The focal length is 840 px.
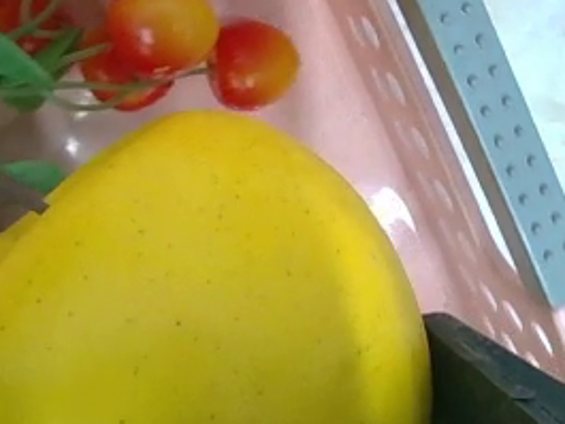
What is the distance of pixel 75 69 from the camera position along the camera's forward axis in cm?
22.2

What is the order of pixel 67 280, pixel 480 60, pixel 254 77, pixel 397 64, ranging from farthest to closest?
pixel 254 77, pixel 397 64, pixel 480 60, pixel 67 280

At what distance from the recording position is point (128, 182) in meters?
0.114

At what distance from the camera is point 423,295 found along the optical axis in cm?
25.6

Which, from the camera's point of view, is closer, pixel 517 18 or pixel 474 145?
pixel 474 145

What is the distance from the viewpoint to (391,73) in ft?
0.673

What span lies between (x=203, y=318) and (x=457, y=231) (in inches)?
4.99

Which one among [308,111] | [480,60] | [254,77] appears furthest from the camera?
[308,111]

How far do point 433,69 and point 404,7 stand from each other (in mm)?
13

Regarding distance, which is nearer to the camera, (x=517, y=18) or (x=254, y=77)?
(x=254, y=77)

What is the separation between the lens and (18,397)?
10.2 centimetres

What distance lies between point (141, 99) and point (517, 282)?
10.5 centimetres

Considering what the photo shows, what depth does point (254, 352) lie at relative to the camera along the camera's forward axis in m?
0.106

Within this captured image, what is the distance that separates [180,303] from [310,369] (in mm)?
19

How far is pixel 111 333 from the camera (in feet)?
0.338

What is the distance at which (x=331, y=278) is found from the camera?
0.113 metres

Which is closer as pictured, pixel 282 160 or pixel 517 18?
pixel 282 160

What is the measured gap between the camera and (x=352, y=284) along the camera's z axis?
0.115m

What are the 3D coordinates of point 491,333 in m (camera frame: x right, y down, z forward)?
(0.057, 0.033, 0.236)

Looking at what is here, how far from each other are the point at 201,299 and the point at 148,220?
1.3 centimetres

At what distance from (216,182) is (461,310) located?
0.158 m

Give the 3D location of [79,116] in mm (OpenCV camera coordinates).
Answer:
(-58, -27, 234)

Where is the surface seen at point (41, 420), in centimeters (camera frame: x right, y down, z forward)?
(-3.0, 2.6, 10.2)
